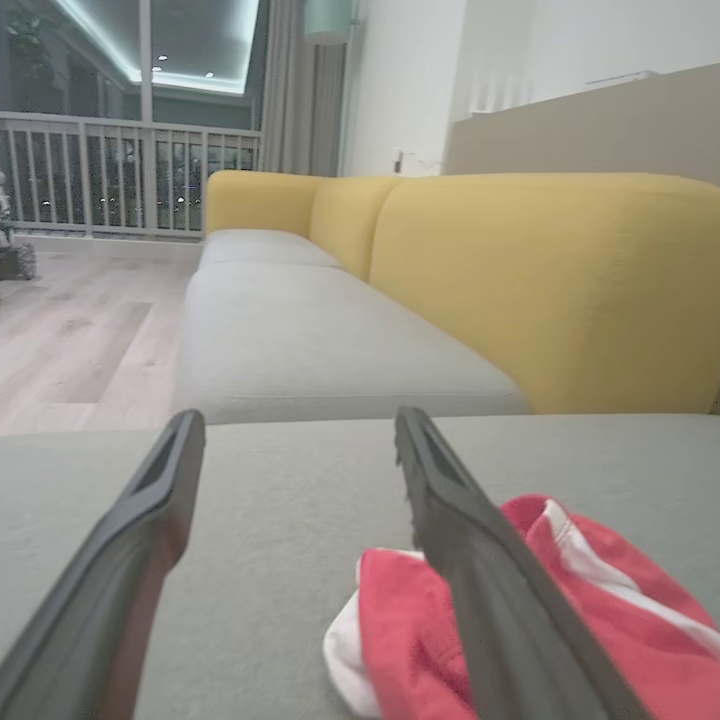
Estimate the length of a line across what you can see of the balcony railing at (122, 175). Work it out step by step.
True size ≈ 84.0 cm
Edge pixels: (119, 234), (126, 121)
Size in pixels = √((126 − 119)² + (234 − 121)²) = 113 px
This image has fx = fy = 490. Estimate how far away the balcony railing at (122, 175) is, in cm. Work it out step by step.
Depth = focal length × true size ÷ size in pixels = 490 × 84.0 ÷ 113 = 364.2 cm
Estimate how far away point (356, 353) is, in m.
0.805
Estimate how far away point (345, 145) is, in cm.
343.1
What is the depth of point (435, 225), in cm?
125.1
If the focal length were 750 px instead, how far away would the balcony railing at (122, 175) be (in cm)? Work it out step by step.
Depth = focal length × true size ÷ size in pixels = 750 × 84.0 ÷ 113 = 557.5 cm
